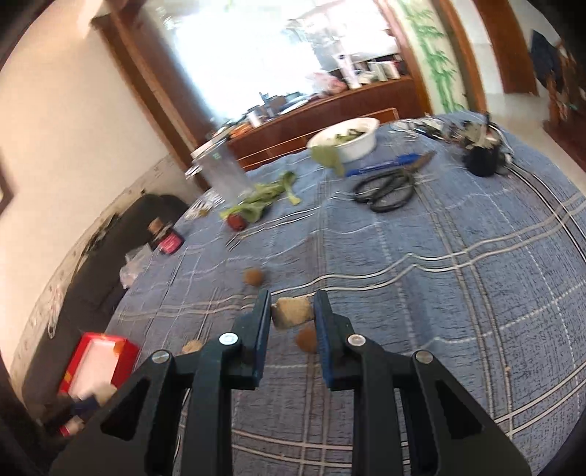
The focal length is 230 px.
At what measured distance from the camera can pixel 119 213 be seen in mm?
1180

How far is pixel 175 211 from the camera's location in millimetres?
1317

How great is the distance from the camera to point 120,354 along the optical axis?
0.25 m

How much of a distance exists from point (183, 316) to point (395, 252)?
0.29m

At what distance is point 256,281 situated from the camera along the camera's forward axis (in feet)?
0.88

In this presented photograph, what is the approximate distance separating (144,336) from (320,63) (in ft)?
3.75

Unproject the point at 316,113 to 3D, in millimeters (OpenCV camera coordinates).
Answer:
(102, -506, 782)

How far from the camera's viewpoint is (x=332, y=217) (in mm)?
295

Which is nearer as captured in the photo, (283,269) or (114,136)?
(283,269)

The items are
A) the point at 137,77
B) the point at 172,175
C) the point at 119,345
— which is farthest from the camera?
the point at 172,175

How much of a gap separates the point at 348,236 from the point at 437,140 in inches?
10.83

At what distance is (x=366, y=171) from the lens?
0.35 m

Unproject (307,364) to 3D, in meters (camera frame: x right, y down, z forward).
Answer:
(0.014, 0.102, 0.169)

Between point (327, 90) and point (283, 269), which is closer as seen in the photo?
point (283, 269)

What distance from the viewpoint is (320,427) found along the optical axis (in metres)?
0.12

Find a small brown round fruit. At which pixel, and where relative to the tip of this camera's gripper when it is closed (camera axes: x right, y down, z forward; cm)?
(306,339), offset (1.2, 4.2, 4.1)

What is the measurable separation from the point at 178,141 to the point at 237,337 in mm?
1642

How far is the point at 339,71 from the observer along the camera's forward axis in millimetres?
712
